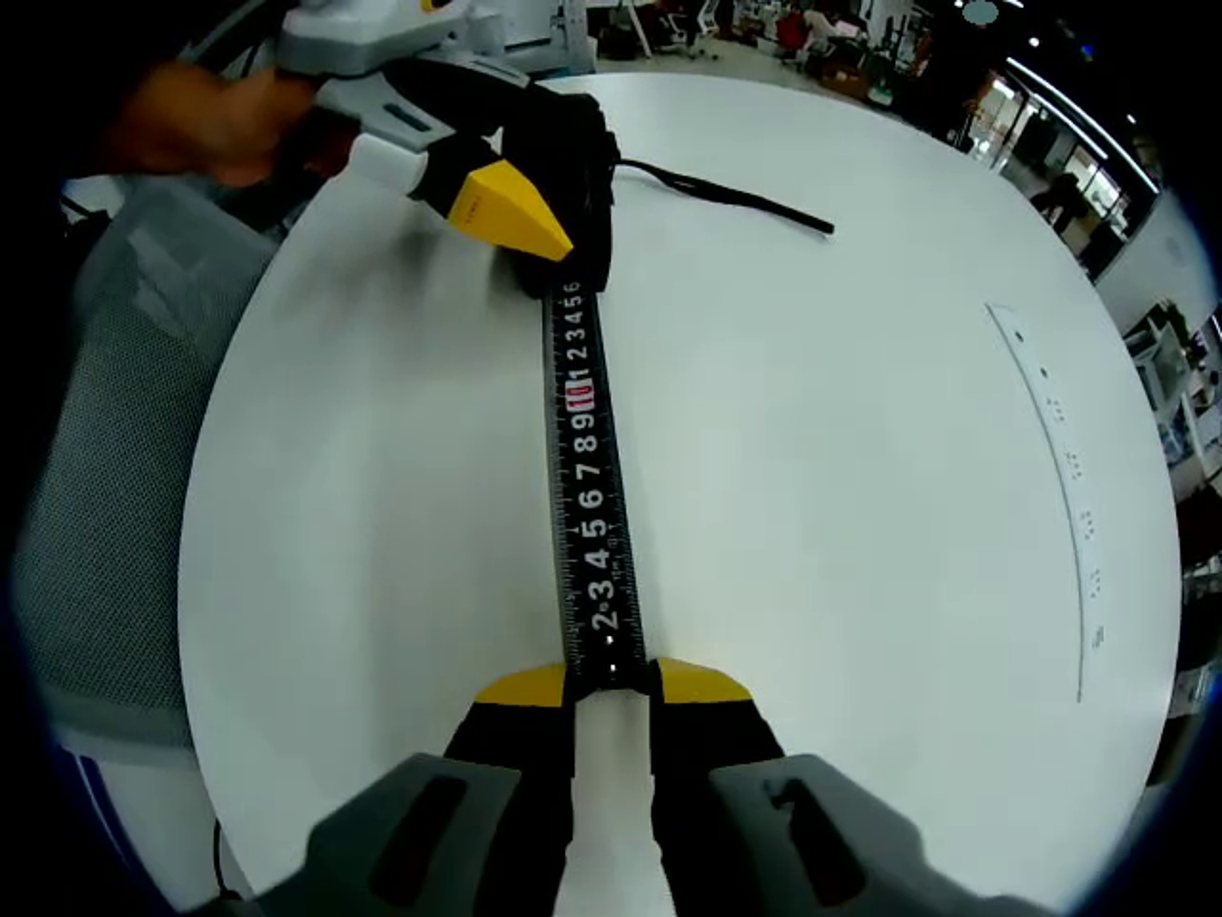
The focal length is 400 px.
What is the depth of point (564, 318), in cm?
15.3
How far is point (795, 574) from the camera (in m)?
0.13
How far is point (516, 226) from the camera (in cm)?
12.4
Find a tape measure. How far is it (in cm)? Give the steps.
Location: (596, 577)
Opposite edges: (550, 492), (620, 483)
Size in pixels = sqrt((620 - 550)**2 + (492 - 483)**2) = 71 px
Real size ~ 2.3 cm
Depth = focal length * real size / size in pixels = 400 * 2.3 / 71 = 13.0 cm
